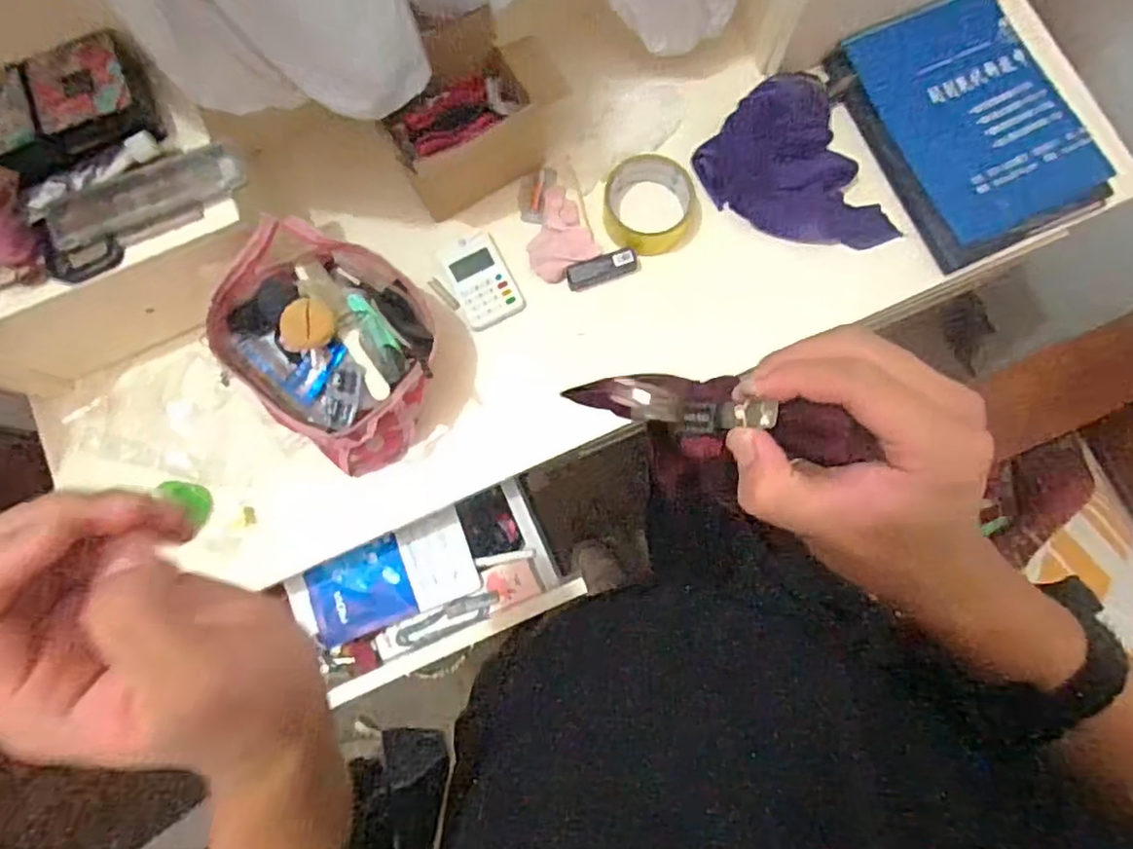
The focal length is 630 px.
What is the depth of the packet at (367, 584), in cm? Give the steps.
Edge pixels: (311, 609), (407, 574)
Actual size ≈ 10.4 cm
Apparent size = √((407 - 311)² + (609 - 574)²) = 102 px
Depth = focal length · actual size / apparent size = 630 · 10.4 / 102 = 64.2 cm
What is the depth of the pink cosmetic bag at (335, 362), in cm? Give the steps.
Edge pixels: (218, 285), (414, 433)
Actual size ≈ 21.4 cm
Apparent size = √((414 - 218)² + (433 - 285)²) = 246 px
Depth = focal length · actual size / apparent size = 630 · 21.4 / 246 = 54.8 cm
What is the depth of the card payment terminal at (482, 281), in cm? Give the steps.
Edge pixels: (457, 241), (500, 322)
Actual size ≈ 8.9 cm
Apparent size = √((500 - 457)² + (322 - 241)²) = 92 px
Depth = focal length · actual size / apparent size = 630 · 8.9 / 92 = 60.9 cm
